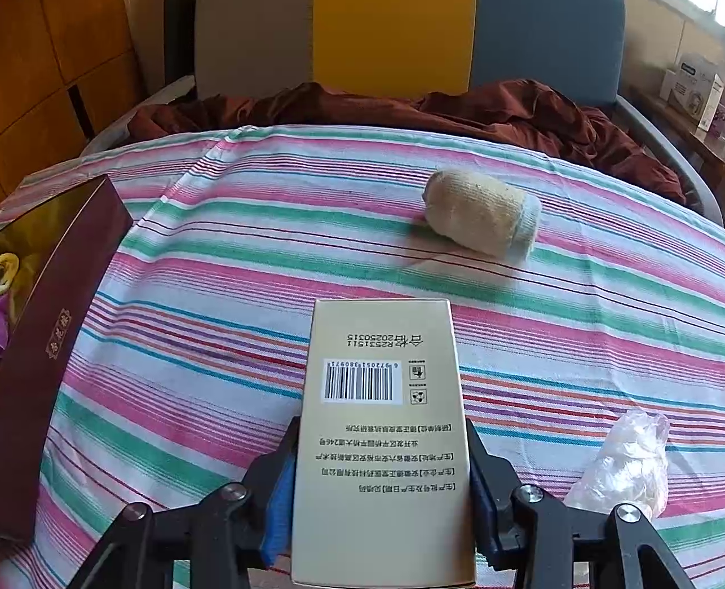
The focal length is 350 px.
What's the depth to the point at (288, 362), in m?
0.166 metres
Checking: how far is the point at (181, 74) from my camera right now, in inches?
32.7 inches
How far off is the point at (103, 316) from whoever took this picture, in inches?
7.7 inches
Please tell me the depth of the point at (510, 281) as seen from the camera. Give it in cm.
19.8 centimetres
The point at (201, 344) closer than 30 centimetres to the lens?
yes
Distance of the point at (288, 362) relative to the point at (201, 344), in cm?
5.3 centimetres
